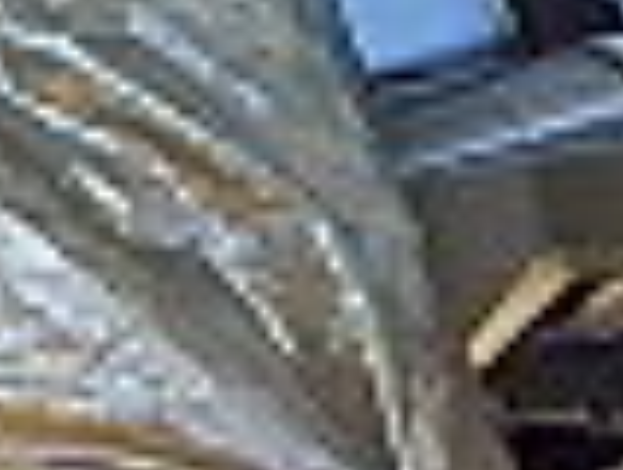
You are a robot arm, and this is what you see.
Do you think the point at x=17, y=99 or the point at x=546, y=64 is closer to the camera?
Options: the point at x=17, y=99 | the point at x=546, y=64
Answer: the point at x=17, y=99
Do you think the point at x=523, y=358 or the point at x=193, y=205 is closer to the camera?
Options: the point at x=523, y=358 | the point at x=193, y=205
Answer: the point at x=193, y=205
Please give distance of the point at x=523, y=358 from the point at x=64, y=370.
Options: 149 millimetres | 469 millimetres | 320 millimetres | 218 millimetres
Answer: 218 millimetres
